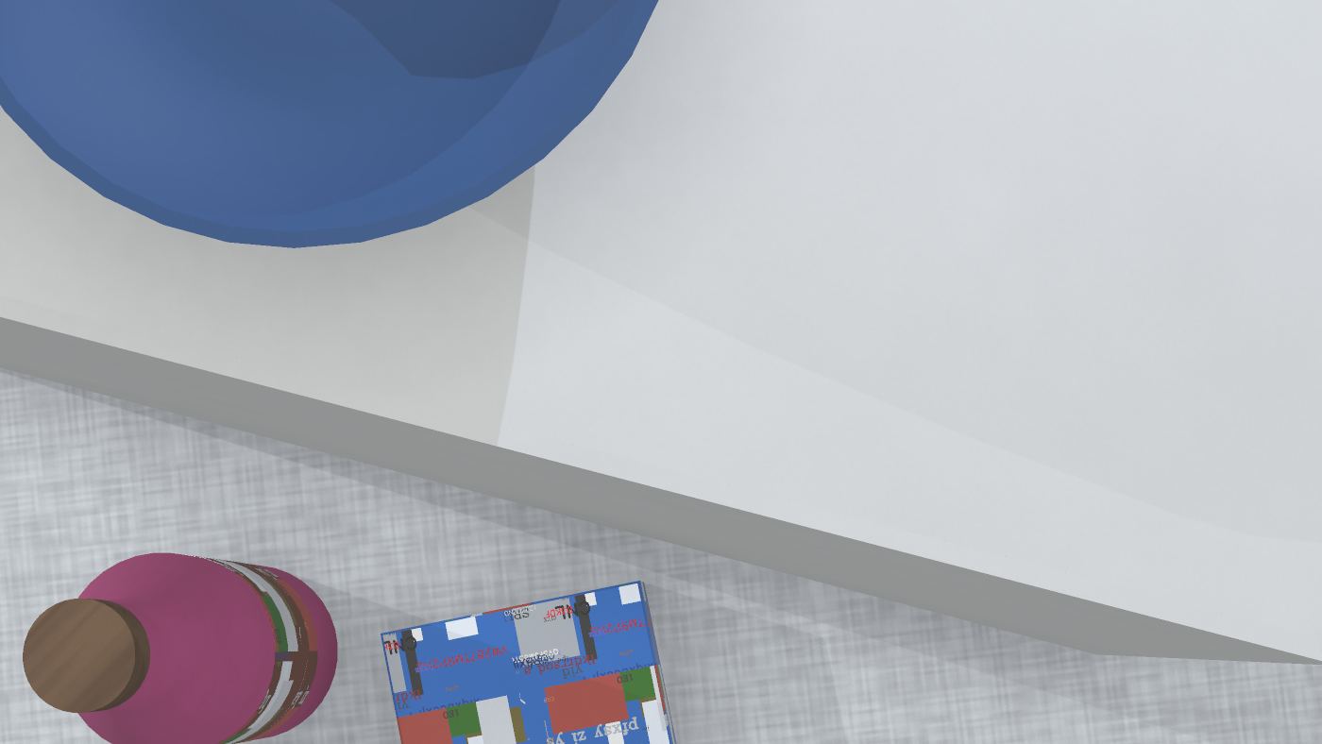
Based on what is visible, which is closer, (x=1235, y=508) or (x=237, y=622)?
(x=1235, y=508)

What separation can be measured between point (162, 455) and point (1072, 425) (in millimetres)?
508

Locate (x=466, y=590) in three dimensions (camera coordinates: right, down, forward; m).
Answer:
(-0.067, 0.075, 0.957)

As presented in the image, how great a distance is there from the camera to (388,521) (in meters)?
0.961

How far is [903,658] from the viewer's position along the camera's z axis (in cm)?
94.8

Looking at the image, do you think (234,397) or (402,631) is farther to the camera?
(402,631)

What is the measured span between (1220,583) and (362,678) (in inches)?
19.15

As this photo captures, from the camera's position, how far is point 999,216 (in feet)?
1.740

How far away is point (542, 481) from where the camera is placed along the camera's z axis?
0.669m

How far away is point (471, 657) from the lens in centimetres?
92.5

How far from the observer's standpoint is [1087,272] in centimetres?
52.8

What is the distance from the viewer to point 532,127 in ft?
1.686

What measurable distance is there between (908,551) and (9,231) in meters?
0.185

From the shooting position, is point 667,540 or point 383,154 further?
point 667,540

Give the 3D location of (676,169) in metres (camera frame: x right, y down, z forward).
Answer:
(0.003, -0.039, 0.534)

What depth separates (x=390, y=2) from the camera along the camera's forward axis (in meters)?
0.536

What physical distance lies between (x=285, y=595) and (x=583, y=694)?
105 millimetres
